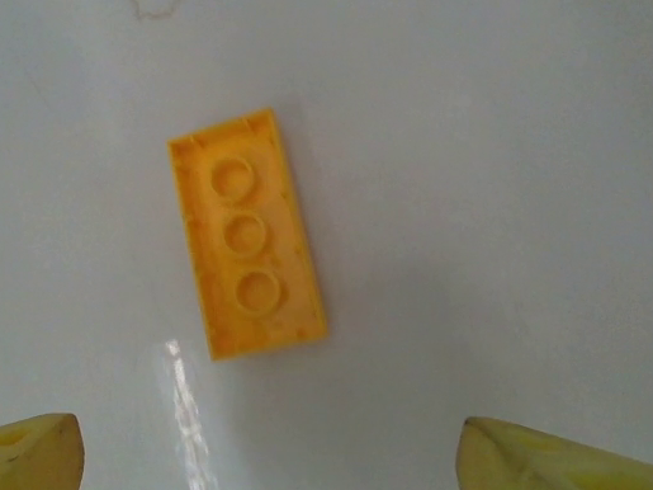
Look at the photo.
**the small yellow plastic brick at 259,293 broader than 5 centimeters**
nope

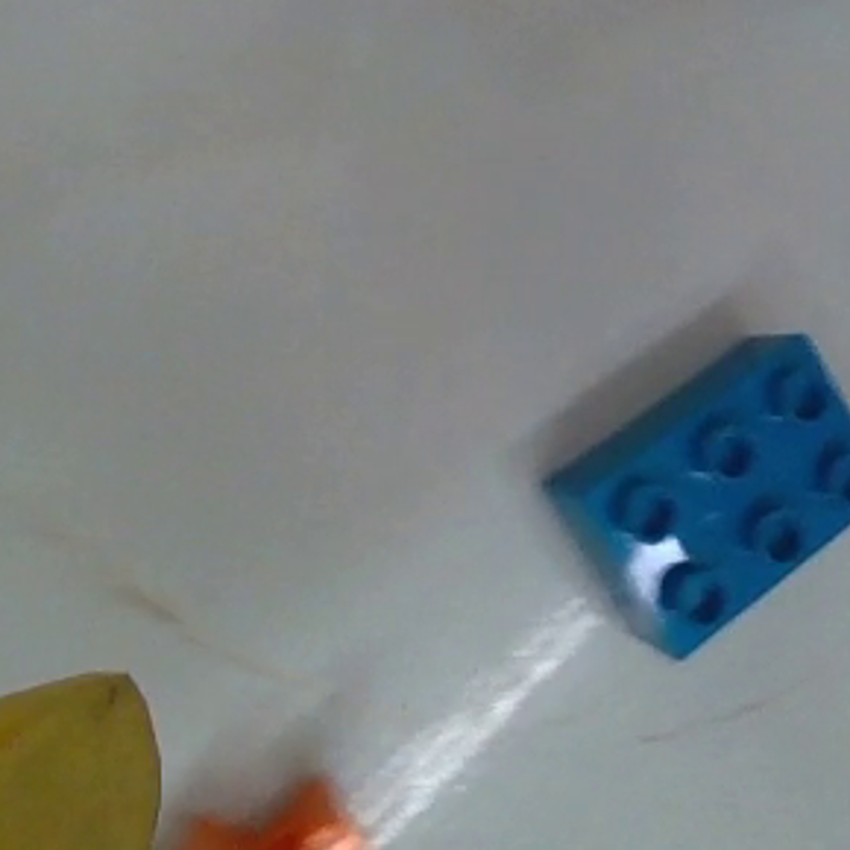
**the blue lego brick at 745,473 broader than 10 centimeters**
nope

